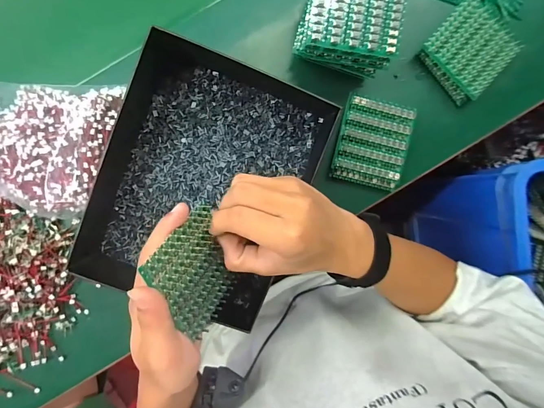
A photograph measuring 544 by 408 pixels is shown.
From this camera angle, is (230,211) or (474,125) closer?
(230,211)

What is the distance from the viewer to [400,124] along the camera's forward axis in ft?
1.207

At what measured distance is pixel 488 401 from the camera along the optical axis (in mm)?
234

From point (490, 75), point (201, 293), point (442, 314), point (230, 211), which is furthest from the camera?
point (490, 75)

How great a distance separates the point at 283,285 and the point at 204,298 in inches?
11.63

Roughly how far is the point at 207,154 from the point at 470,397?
304 mm

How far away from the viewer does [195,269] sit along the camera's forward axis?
0.255m

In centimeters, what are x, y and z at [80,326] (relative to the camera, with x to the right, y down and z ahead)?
(-23.4, 15.0, 39.1)

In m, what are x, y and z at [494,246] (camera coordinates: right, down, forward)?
(0.367, 0.071, 0.528)

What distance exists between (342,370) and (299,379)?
4.7 centimetres

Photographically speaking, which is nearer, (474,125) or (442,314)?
(442,314)

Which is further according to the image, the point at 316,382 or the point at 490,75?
the point at 490,75

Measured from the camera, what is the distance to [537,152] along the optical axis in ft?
2.607

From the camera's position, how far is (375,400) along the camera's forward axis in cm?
25.0

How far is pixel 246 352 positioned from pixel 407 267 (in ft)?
0.803

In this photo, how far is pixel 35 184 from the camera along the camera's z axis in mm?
325

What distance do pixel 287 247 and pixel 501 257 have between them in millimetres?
467

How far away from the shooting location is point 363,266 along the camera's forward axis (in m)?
0.278

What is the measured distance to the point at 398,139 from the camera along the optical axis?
0.369m

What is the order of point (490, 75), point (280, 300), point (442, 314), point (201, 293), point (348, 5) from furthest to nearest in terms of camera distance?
point (280, 300)
point (490, 75)
point (442, 314)
point (348, 5)
point (201, 293)

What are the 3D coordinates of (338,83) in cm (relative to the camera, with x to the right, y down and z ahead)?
(8.0, -14.5, 38.6)

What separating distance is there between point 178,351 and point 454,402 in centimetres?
20.5

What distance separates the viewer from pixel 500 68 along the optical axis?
36.8cm
